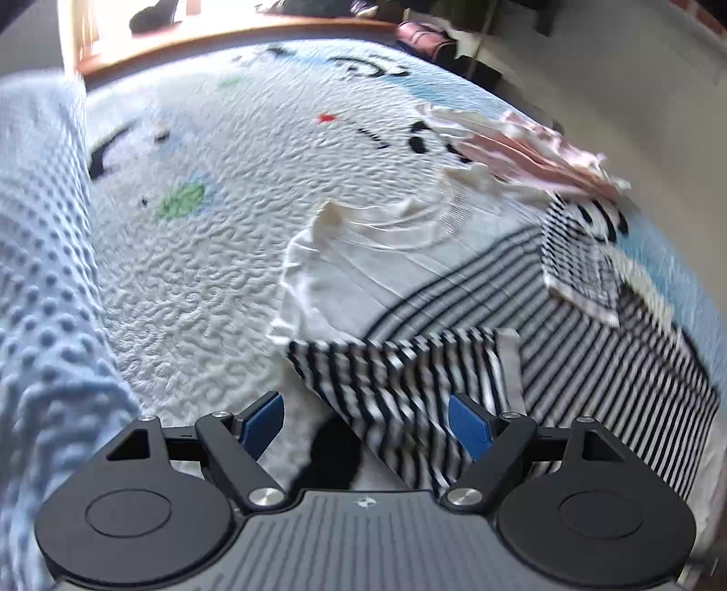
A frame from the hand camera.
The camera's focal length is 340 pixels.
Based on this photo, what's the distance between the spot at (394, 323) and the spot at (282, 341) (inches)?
About 3.9 inches
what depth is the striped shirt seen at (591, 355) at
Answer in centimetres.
About 31.7 centimetres
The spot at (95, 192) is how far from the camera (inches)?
About 13.1 inches
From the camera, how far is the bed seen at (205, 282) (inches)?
About 11.4 inches
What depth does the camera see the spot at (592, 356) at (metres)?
About 0.316 metres
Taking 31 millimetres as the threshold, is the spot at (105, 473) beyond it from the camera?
Yes
